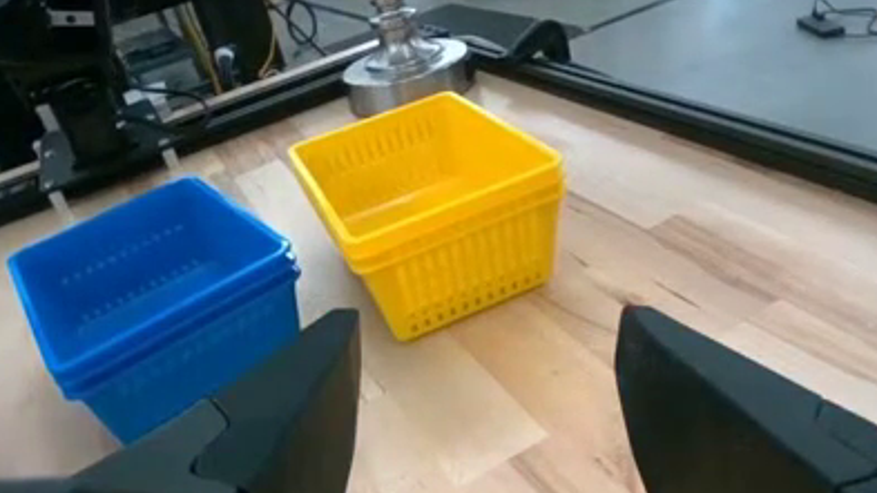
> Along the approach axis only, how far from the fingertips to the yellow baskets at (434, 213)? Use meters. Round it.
Around 0.21 m.
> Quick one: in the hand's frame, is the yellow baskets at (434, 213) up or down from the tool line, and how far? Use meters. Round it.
Down: 0.06 m.
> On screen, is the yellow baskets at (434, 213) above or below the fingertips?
Above.
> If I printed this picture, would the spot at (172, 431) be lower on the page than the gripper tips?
Yes.
